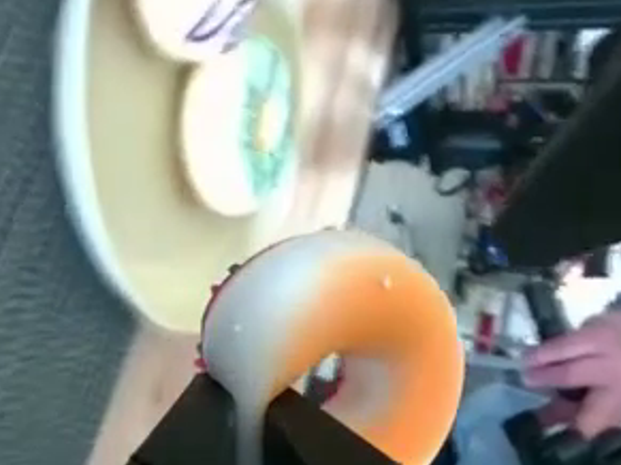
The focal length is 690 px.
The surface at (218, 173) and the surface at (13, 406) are 145 mm apart.
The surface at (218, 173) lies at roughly 326 mm from the camera.
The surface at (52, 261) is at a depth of 243 mm.
